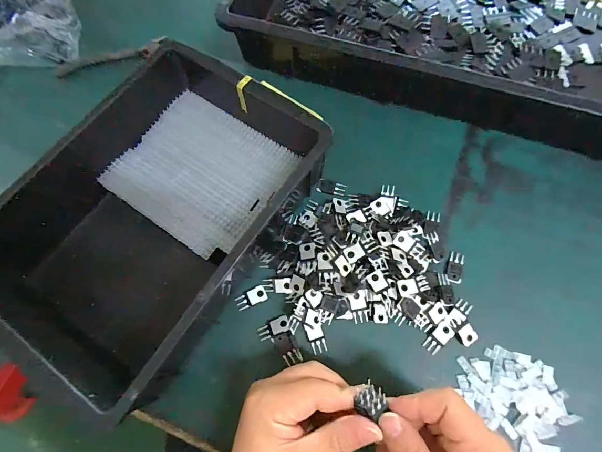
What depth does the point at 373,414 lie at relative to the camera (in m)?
0.219

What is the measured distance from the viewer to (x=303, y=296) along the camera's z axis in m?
0.307

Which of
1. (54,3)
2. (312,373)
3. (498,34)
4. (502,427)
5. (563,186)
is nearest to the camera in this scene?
(312,373)

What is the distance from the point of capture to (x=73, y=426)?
0.995 metres

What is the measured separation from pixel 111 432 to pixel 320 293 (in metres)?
1.168

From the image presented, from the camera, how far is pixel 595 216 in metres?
0.344

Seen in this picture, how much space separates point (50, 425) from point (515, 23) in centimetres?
141.6

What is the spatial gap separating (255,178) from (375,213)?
132 mm

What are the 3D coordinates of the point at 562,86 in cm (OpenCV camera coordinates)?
(31.3, -16.7, 38.9)

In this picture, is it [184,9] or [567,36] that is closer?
[567,36]

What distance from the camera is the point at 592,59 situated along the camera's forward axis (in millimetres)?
404

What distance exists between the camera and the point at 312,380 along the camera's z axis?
0.244 metres

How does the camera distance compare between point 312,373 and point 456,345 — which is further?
point 456,345

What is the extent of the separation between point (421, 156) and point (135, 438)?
1285 mm

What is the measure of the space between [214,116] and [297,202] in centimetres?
13.5

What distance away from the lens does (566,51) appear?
41.0 centimetres

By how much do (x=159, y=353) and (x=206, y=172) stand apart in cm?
19.5

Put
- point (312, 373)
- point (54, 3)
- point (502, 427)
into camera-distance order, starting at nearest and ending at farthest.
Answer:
point (312, 373)
point (502, 427)
point (54, 3)

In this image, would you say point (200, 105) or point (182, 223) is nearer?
point (182, 223)

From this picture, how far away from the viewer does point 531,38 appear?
414 mm

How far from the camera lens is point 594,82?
1.311ft

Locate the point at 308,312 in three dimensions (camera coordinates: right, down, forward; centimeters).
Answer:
(0.7, 8.1, 30.3)

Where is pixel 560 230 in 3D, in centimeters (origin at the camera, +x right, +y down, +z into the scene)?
(27.8, 0.5, 34.8)
